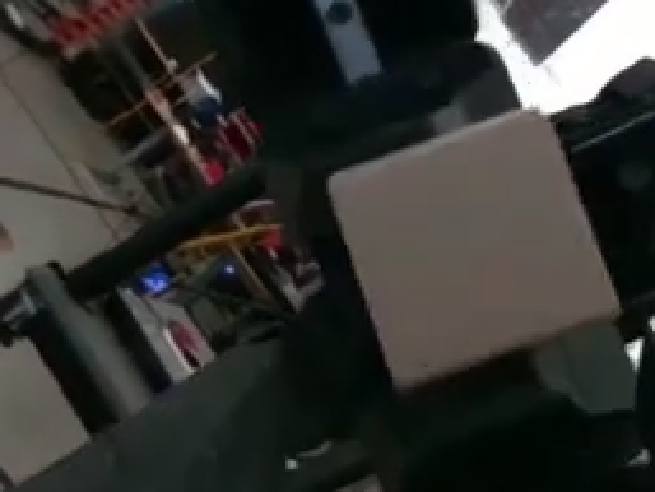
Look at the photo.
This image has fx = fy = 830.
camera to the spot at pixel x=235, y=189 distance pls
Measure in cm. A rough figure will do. 106
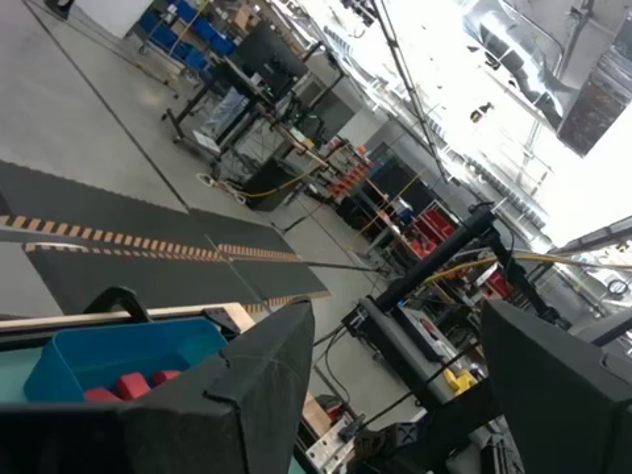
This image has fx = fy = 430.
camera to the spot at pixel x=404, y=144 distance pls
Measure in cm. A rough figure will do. 533
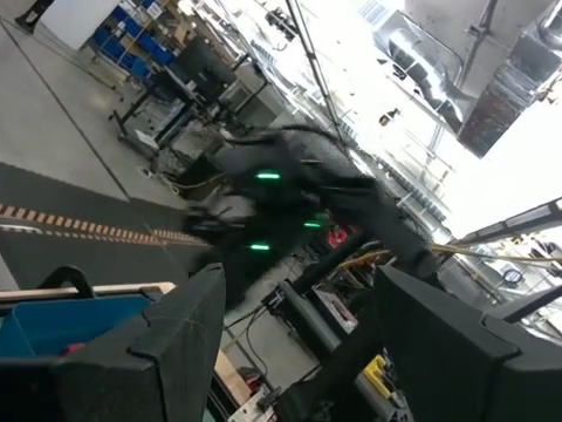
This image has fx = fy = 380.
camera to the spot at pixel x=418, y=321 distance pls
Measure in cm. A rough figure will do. 8
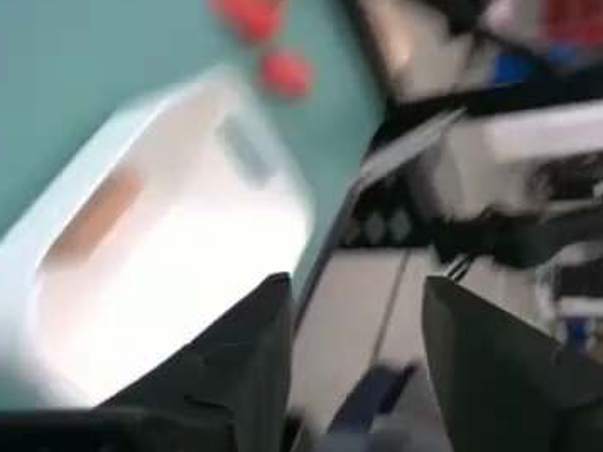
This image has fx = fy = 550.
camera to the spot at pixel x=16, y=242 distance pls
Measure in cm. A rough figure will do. 26
